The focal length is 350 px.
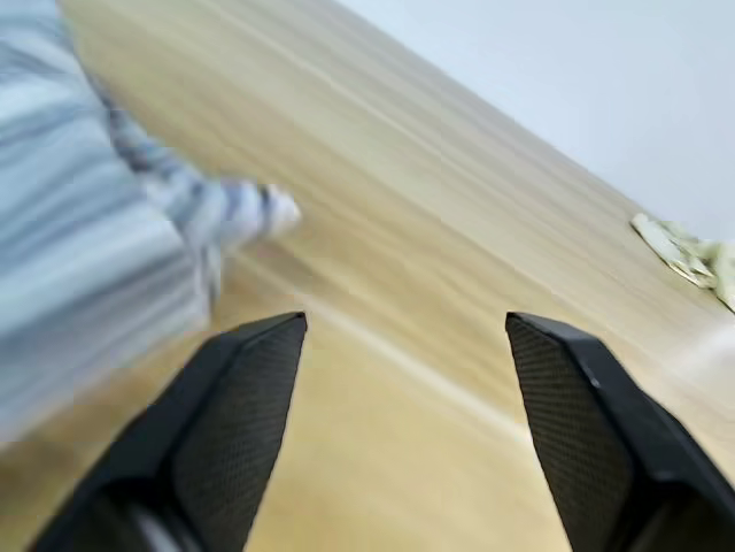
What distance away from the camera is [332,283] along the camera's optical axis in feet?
0.618

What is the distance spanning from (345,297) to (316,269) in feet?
0.072

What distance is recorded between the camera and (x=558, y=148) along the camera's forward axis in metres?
0.585

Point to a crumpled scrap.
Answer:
[689, 252]

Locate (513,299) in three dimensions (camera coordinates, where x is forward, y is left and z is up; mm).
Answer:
(256, -104, -3)

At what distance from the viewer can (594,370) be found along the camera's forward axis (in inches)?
2.46

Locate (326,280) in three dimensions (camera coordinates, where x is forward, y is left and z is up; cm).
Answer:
(18.8, 2.5, 0.8)

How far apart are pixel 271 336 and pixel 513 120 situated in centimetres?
63.9

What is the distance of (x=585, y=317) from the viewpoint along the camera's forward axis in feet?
0.939

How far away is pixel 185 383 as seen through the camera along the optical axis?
61 millimetres

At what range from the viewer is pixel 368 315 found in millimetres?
186

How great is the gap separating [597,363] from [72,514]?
84mm

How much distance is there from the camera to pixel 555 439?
74 millimetres

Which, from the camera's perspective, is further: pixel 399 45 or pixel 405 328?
pixel 399 45

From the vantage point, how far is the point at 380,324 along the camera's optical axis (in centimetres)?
18.6

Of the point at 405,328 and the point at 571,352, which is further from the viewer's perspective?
the point at 405,328

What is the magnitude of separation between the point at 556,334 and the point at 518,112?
61.2cm
